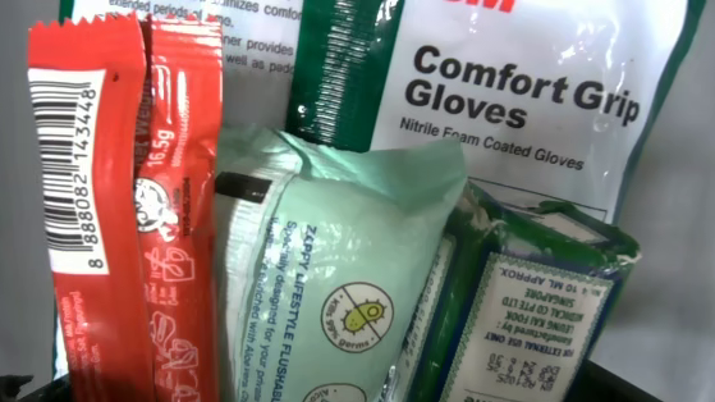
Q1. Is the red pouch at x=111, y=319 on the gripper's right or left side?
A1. left

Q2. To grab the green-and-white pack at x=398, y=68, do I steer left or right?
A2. right

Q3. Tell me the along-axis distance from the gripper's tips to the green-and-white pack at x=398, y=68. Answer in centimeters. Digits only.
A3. 2.6

